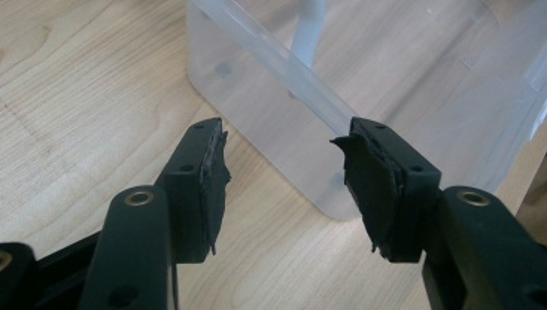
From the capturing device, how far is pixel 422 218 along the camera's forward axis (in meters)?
0.08

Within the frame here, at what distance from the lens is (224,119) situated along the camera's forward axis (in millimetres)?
234

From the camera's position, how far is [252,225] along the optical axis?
215mm

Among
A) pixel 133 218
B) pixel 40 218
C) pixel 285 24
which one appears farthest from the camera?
pixel 285 24

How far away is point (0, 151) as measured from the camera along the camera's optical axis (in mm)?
191

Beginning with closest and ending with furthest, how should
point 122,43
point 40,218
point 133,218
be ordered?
point 133,218
point 40,218
point 122,43

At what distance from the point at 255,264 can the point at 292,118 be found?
0.317 ft

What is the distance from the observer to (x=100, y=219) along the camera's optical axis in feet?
0.63

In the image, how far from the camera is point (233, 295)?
19.9 cm

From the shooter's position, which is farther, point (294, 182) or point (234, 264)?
point (294, 182)

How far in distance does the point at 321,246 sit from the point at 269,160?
6.9 cm

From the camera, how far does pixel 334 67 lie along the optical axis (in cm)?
27.3

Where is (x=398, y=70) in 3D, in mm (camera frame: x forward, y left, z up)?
(290, -111, 75)

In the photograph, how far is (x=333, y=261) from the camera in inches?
8.73

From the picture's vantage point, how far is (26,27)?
217 mm

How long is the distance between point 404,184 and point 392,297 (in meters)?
0.18

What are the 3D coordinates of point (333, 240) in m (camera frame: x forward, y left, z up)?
(0.226, -0.041, -0.059)

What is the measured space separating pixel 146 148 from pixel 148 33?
0.09 m

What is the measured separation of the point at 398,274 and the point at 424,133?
118mm

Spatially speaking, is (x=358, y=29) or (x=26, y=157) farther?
(x=358, y=29)

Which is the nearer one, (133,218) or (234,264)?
(133,218)

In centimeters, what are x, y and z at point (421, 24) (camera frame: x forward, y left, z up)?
(31.5, -14.3, 12.7)

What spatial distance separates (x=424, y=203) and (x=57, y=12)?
269mm
